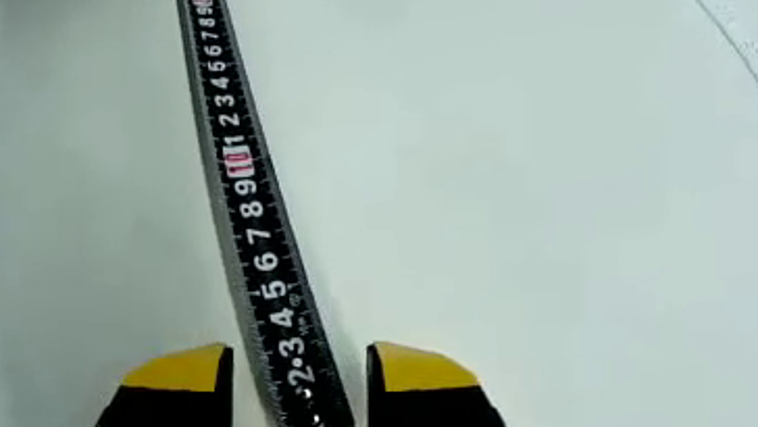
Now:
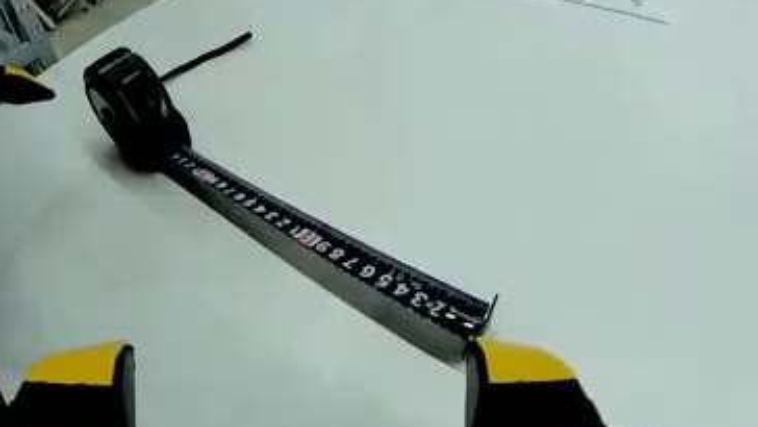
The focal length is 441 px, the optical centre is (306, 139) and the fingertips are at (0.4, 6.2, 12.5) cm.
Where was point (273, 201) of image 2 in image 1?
[243, 82]
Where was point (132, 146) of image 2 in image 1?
out of view
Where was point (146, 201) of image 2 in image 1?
out of view
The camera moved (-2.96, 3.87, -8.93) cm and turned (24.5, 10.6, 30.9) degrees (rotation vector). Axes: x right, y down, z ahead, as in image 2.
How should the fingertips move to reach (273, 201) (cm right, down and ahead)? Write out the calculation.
Same point in image 1: (243, 82)
Lens distortion: small
Corrected for the turn = (243, 82) rotated by (-24.5, -10.6, -30.9) degrees = (184, 338)
Disparity in y = 338 − 201 = 137 px
Pixels from centre = 338 − 139 = 199 px
Depth = (focal length × move down − pixels from centre × move ahead) / disparity = (441 × 3.87 − 199 × (-8.93)) / 137 = (1706.67 − (-1777.07)) / 137 = 3483.74 / 137 = 25.4 cm
Right of the camera = (x − centre x) × depth / focal length = (273 − 306) × 25.4 / 441 = -1.9 cm
Down from the camera = (y − centre y) × depth / focal length = (201 − 139) × 25.4 / 441 = 3.6 cm
From the fingertips = (right, down, depth) − fingertips = (-1.9, 3.6, 25.4) − (0.4, 6.2, 12.5) = (-2.3, -2.6, 12.9) cm
Between the fingers? no
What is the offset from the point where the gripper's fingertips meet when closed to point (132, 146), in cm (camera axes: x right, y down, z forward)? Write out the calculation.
Same point in image 1: out of view, so can't triangulate
Depth ≈ 32.9 cm
Right of the camera ≈ -13.8 cm
Down from the camera ≈ 0.6 cm
From the fingertips = (right, down, depth) − fingertips = (-13.8, 0.6, 32.9) − (0.4, 6.2, 12.5) = (-14.2, -5.6, 20.4) cm
Between the fingers? no
